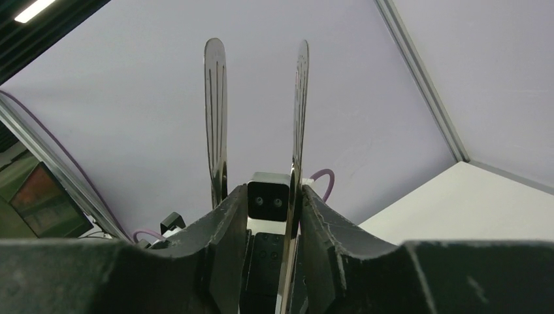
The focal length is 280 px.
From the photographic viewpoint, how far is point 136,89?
2.559 feet

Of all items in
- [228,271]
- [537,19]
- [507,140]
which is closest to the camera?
[228,271]

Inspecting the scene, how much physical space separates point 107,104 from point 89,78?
8.0 cm

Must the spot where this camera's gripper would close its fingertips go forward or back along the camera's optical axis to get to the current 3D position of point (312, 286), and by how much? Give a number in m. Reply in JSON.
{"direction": "back", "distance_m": 0.052}

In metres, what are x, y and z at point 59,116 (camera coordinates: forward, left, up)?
(0.789, 0.610, 0.118)

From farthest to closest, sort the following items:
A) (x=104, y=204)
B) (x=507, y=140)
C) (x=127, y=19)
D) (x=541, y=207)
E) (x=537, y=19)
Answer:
(x=104, y=204) > (x=127, y=19) > (x=507, y=140) > (x=541, y=207) > (x=537, y=19)

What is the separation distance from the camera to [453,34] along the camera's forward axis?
0.616 meters

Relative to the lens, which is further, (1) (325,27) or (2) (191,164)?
(2) (191,164)

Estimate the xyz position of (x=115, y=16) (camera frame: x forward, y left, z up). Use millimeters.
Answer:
(731, 417, 370)

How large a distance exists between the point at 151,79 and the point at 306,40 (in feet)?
1.445

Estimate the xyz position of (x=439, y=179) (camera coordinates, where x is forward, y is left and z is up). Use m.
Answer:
(0.845, -0.493, -0.065)

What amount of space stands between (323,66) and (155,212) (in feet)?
2.194

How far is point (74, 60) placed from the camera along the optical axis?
2.470 feet

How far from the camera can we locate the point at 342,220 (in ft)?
0.311

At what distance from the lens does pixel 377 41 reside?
2.581 feet

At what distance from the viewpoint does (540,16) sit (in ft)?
1.431

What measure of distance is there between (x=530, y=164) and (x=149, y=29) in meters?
0.983

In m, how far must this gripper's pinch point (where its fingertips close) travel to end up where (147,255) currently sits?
0.110

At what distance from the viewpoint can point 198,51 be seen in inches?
30.14

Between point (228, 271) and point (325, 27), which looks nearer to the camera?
point (228, 271)

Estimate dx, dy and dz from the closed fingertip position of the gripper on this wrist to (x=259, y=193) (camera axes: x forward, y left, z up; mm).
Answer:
(5, 7, -3)

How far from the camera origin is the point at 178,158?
2.747 feet

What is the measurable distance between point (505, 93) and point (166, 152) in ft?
2.767

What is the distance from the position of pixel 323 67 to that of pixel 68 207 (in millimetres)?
804

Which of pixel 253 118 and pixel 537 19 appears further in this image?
pixel 253 118

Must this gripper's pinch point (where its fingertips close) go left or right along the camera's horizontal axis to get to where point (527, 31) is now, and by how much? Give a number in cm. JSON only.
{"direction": "right", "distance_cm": 42.0}

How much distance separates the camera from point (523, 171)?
0.664m
